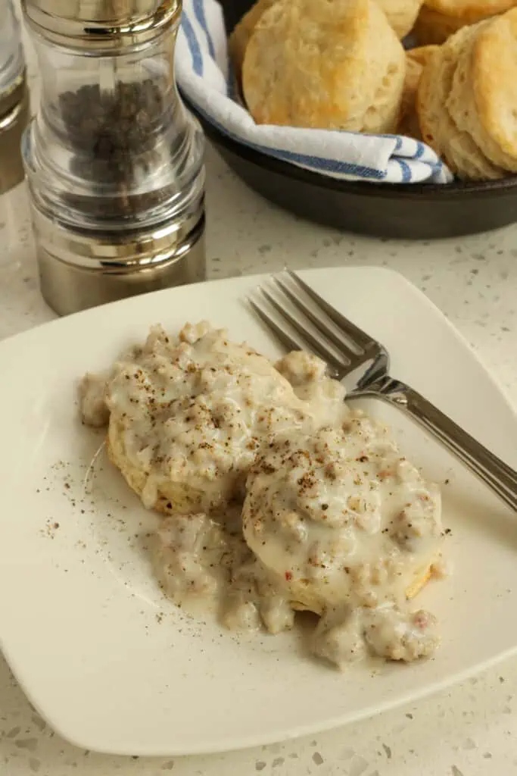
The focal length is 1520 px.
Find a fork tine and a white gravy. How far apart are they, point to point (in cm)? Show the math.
Fork tine: at (306, 335), depth ≈ 53.5 cm
White gravy: at (281, 491), depth ≈ 45.7 cm
Gap in the image plane ≈ 5.0 cm
Depth gap = 53.5 - 45.7 = 7.8 cm
Distance = sqrt(gap in the image plane^2 + depth gap^2) = sqrt(5.0^2 + 7.8^2) = 9.3 cm
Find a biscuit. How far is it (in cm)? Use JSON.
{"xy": [441, 117], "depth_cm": 57.8}
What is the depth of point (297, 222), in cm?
62.2
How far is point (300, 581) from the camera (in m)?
0.45
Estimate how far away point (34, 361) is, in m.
0.51
